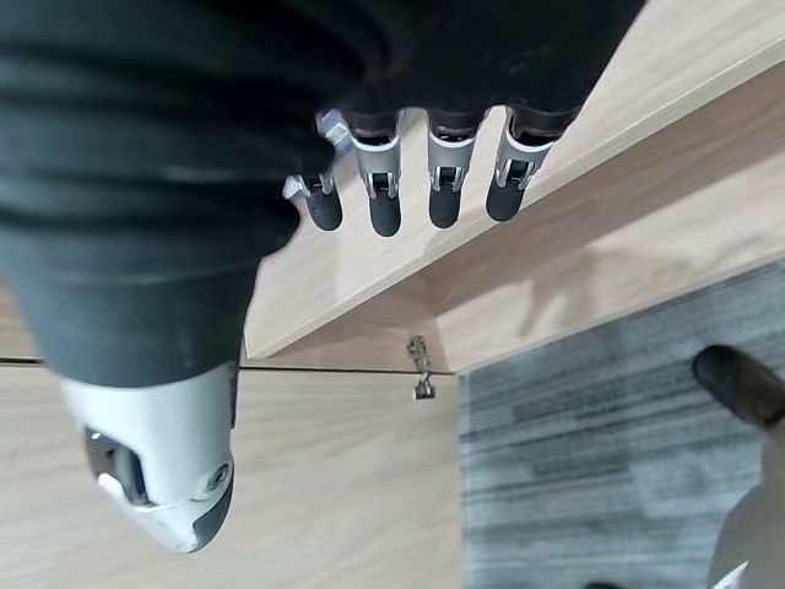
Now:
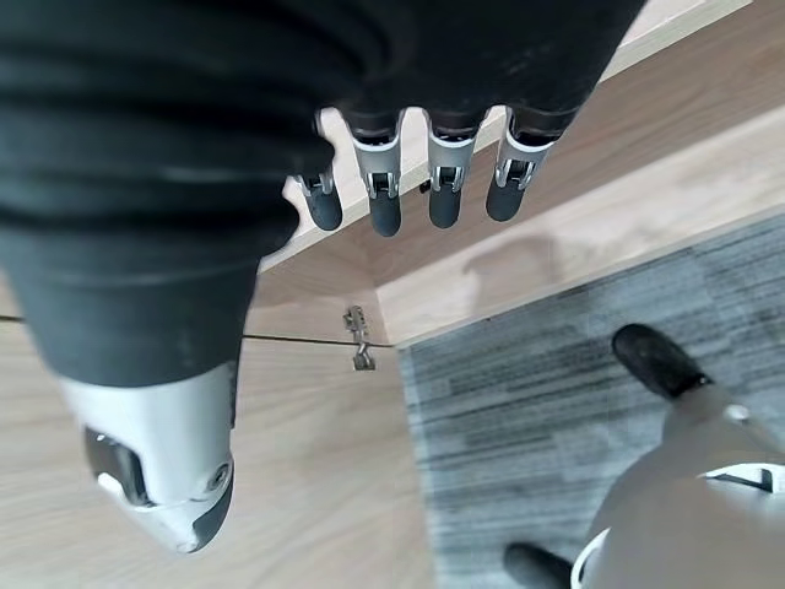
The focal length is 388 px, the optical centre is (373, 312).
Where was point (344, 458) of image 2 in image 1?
[407, 485]
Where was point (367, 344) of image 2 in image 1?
[429, 372]
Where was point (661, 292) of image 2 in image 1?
[744, 312]
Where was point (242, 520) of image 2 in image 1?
[314, 542]
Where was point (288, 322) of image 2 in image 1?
[352, 351]
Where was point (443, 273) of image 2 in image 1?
[501, 298]
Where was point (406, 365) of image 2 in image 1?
[467, 392]
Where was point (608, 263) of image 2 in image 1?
[681, 283]
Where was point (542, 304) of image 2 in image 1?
[610, 328]
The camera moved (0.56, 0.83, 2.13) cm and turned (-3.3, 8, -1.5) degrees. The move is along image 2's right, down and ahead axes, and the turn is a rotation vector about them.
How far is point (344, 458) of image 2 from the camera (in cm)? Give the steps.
Same point in image 1: (407, 485)
Lens distortion: small
With the camera's turn undone = (407, 485) rotated by (3.3, -8, 1.5) degrees = (348, 459)
Shift in x = 348 - 344 = 4 px, too small to triangulate
Depth ≈ 54.1 cm
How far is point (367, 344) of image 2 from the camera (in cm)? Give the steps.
Same point in image 1: (429, 372)
Lens distortion: small
With the camera's turn undone = (429, 372) rotated by (3.3, -8, 1.5) degrees = (373, 349)
Shift in x = 373 - 367 = 6 px, too small to triangulate
Depth ≈ 61.9 cm
